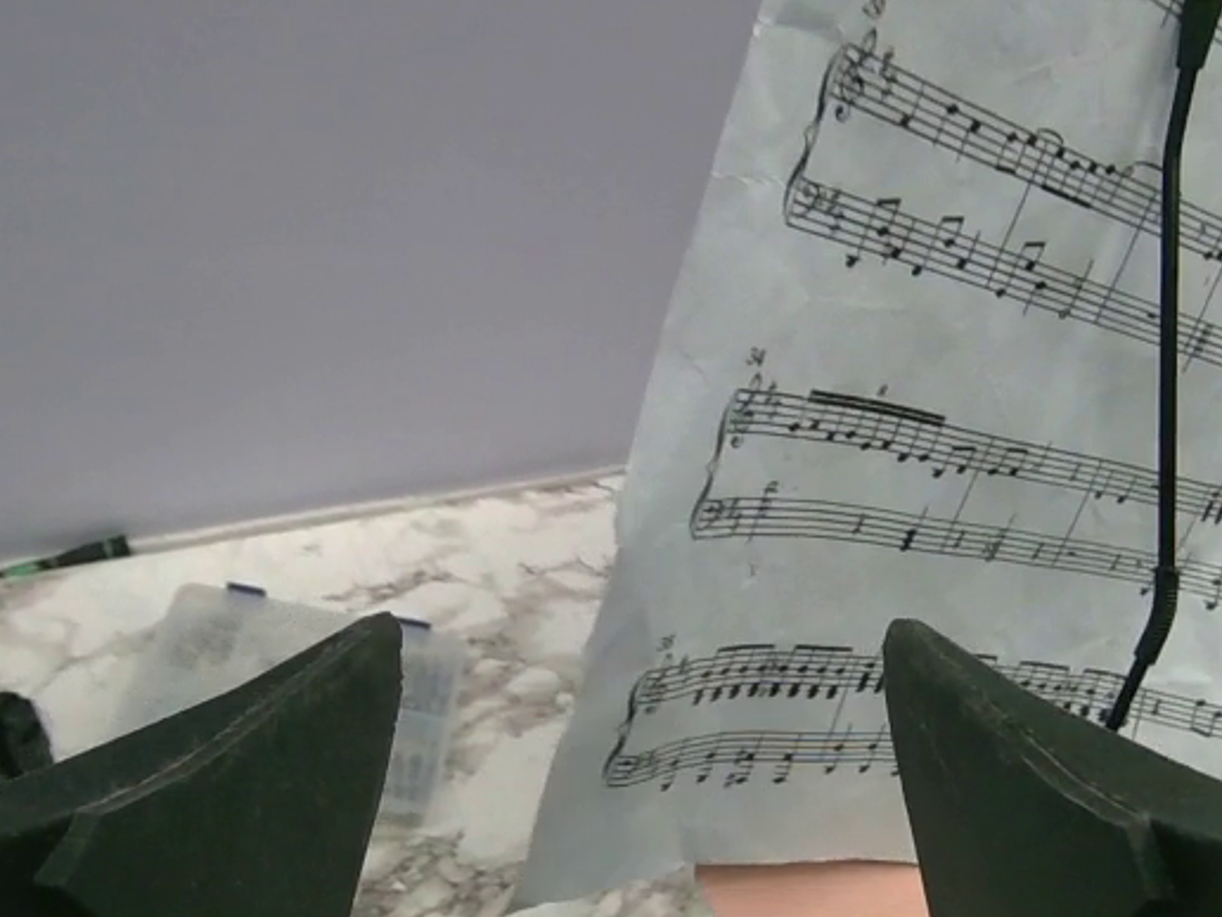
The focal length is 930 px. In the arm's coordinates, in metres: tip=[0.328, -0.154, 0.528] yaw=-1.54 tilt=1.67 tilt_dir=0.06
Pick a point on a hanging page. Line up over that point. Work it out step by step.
Hanging page: at (983, 413)
Spot straight below the gripper: (579, 760)
Gap right in the picture ≈ 0.060 m
Gap up in the picture ≈ 0.051 m
Picture right, in the arm's axes = (cos(yaw), sin(yaw)) = (cos(-1.54), sin(-1.54)) = (0.031, -1.000)
Picture up, in the arm's axes = (-sin(yaw), cos(yaw)) = (1.000, 0.031)
Move = gap right * picture right + gap up * picture up = 0.060 * (0.031, -1.000) + 0.051 * (1.000, 0.031) = (0.053, -0.058) m
New position = tip + move = (0.328, -0.154) + (0.053, -0.058) = (0.381, -0.212) m
Length of the move = sqrt(0.053^2 + (-0.058)^2) = 0.079 m
Lined up already (within 0.02 m)? 0.079 >= 0.02, so no
